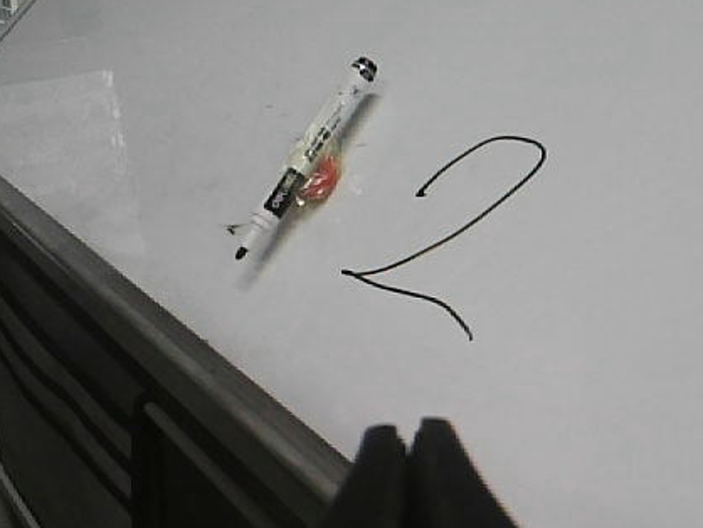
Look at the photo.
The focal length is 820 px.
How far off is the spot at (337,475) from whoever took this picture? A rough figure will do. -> It's 15 inches away.
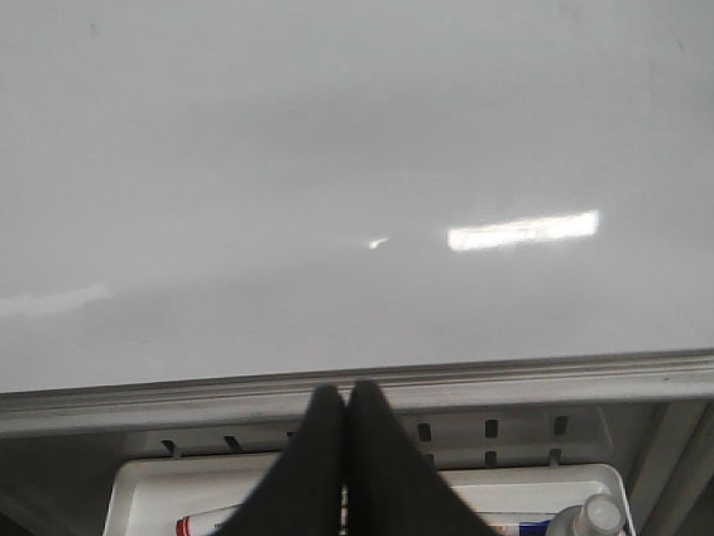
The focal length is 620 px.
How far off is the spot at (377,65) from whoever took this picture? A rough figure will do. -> It's 10 inches away.
